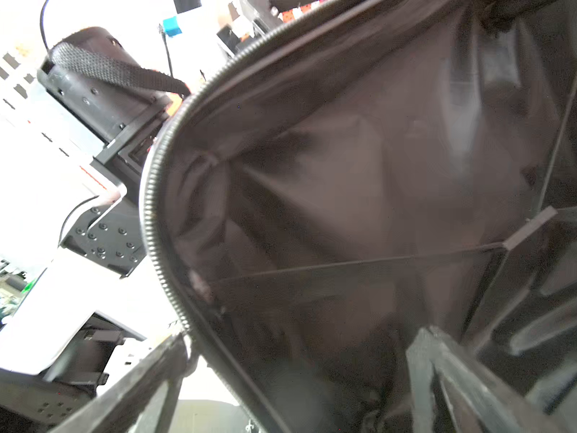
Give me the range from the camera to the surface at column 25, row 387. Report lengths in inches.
The depth of the surface at column 25, row 387 is 11.7 inches.
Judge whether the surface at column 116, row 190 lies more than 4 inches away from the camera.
yes
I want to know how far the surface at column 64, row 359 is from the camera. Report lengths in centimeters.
Seen from the camera, the surface at column 64, row 359 lies at a depth of 31.3 centimeters.
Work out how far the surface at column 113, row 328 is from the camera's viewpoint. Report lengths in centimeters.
The surface at column 113, row 328 is at a depth of 36.1 centimeters.
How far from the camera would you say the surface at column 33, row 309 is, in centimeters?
The surface at column 33, row 309 sits 26.4 centimeters from the camera.
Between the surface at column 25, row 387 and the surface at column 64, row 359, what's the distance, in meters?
In the real scene, the surface at column 25, row 387 and the surface at column 64, row 359 are separated by 0.040 meters, point to point.
